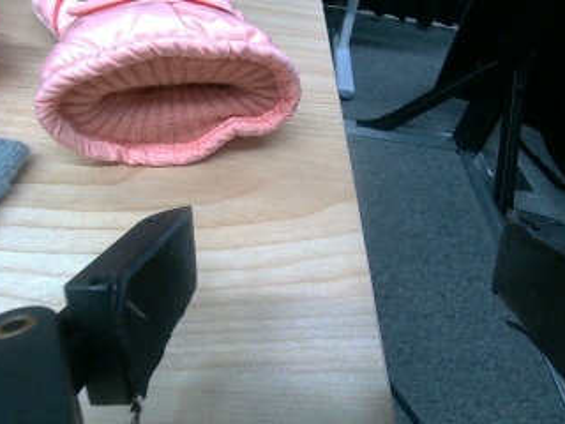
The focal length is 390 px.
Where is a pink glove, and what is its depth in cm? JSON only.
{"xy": [168, 78], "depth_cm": 14.2}
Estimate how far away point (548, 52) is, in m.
1.12
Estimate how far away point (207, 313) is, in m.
0.12
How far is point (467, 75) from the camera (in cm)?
114.4
